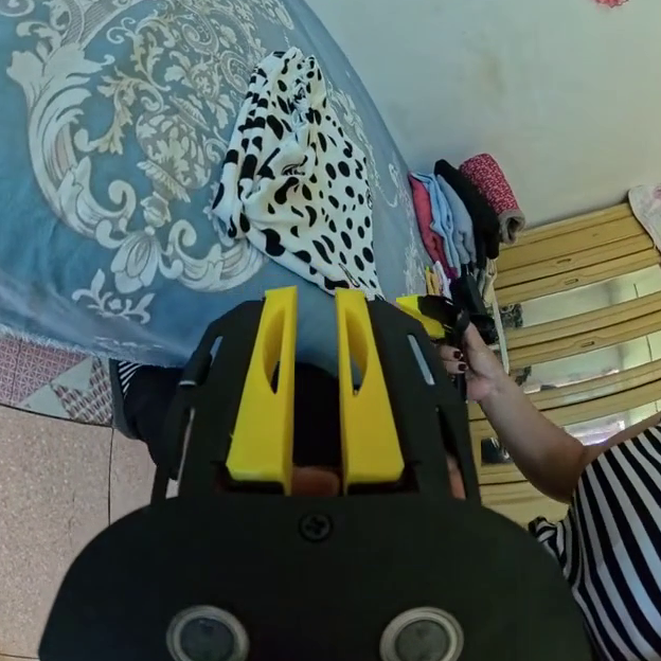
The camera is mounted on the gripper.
**Question:** Report the depth value at the surface at (488, 280). Measure in m.
**Answer:** 1.499

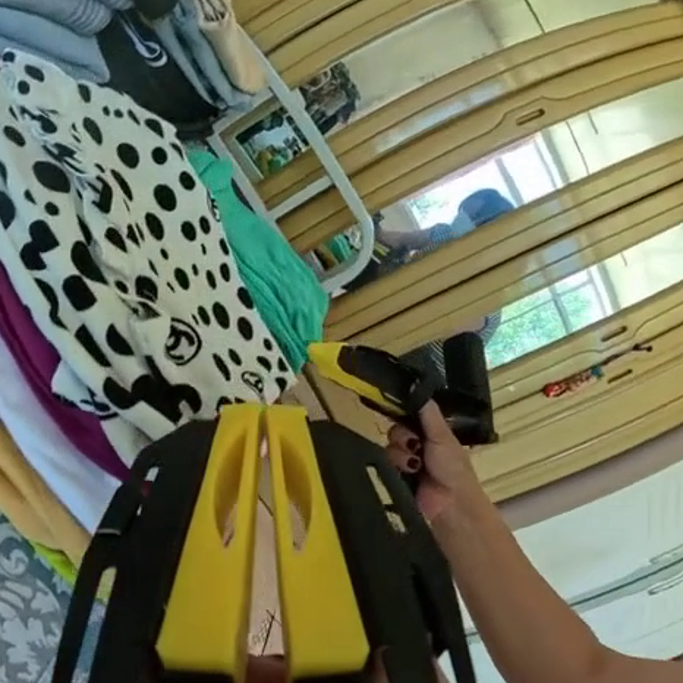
**Question:** Report the depth value at the surface at (353, 271). Measure in m.
**Answer:** 1.166

